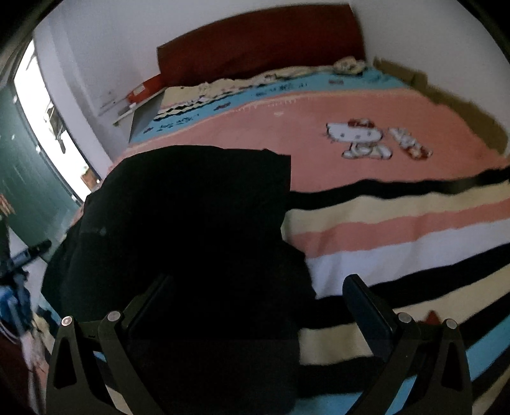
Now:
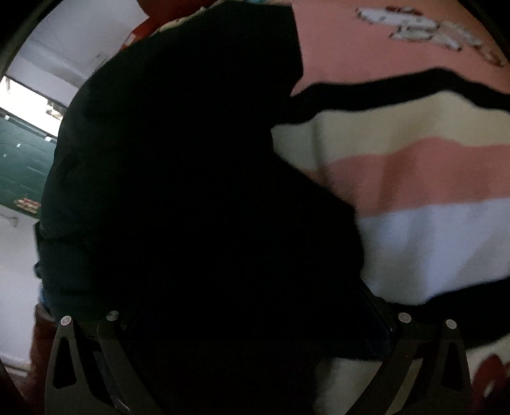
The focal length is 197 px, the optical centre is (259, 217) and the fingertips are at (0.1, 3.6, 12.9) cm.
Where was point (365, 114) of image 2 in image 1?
[312, 211]
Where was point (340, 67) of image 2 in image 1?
[304, 180]
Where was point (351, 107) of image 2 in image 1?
[306, 207]
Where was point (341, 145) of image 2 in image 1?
[299, 227]
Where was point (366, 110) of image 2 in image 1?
[314, 209]
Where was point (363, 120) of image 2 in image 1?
[311, 215]
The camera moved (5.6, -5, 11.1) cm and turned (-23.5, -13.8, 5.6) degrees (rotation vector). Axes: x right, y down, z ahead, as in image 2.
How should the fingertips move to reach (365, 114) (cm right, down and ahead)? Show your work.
Match in image 1: (312, 211)
Lens distortion: too large to triangulate
Depth ≈ 11.0 cm
Right of the camera ≈ 7.4 cm
Down from the camera ≈ -7.2 cm
From the fingertips = (right, down, depth) − fingertips = (7.4, -7.2, 11.0) − (0.1, 3.6, 12.9) = (7.3, -10.8, -1.9) cm
Between the fingers? no
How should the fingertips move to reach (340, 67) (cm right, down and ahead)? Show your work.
Match in image 1: (304, 180)
Lens distortion: too large to triangulate
Depth ≈ 13.5 cm
Right of the camera ≈ 7.7 cm
Down from the camera ≈ -14.3 cm
From the fingertips = (right, down, depth) − fingertips = (7.7, -14.3, 13.5) − (0.1, 3.6, 12.9) = (7.6, -17.9, 0.6) cm
Between the fingers? no
